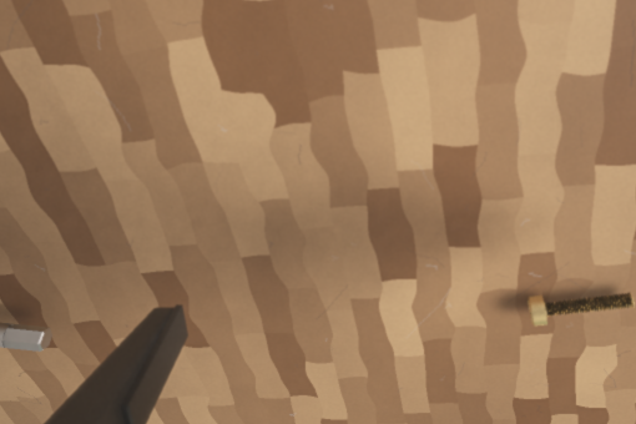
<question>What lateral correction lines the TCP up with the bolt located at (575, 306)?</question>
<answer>right: 3.8 centimetres</answer>
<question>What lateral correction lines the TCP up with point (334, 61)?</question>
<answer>left: 2.2 centimetres</answer>
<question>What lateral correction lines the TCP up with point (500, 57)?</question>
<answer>right: 1.2 centimetres</answer>
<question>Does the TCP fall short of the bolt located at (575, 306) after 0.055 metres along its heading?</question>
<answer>no</answer>
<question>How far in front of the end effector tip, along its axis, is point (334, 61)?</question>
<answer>2.7 centimetres</answer>
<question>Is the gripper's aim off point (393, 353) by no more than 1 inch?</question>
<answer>no</answer>
